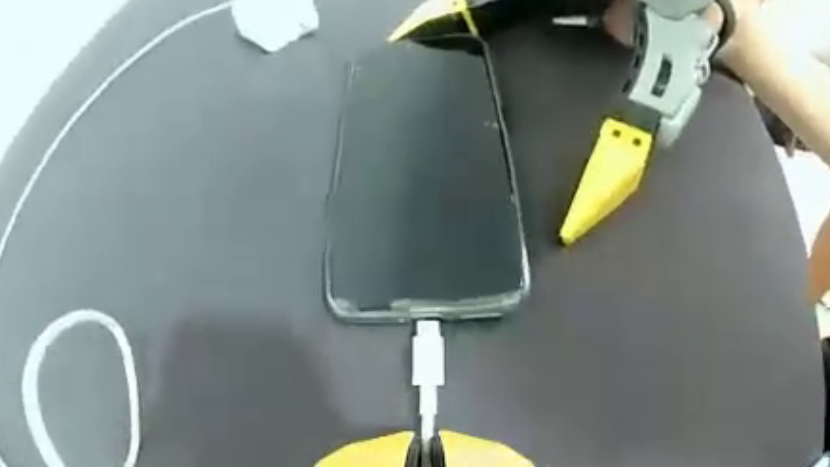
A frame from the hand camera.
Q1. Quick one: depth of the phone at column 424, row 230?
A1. Seen from the camera, the phone at column 424, row 230 lies at a depth of 16.2 cm.

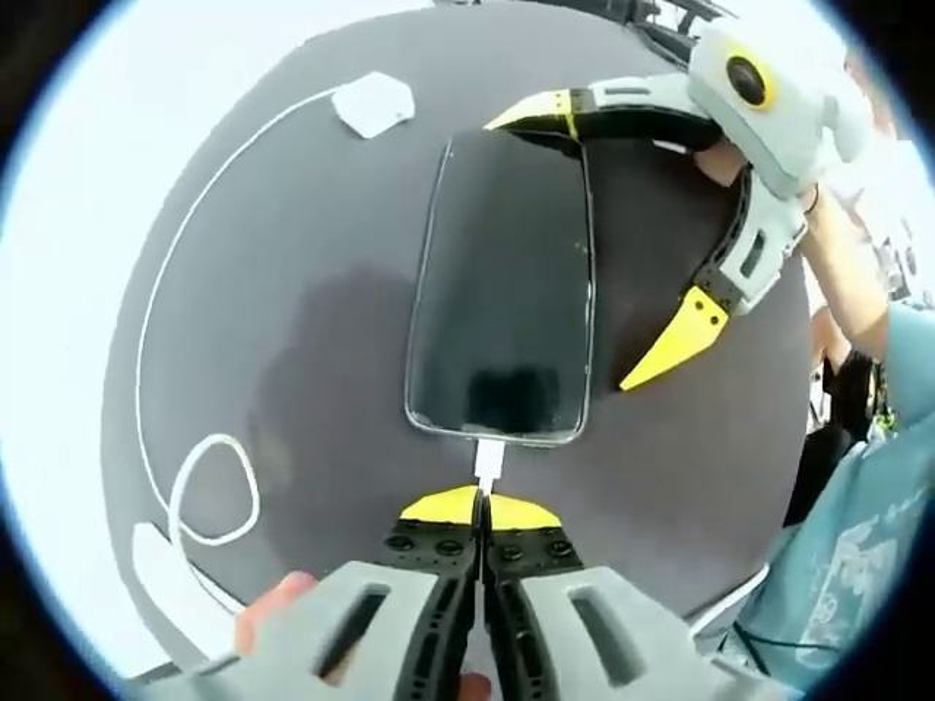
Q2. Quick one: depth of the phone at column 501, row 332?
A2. Seen from the camera, the phone at column 501, row 332 lies at a depth of 12.9 cm.

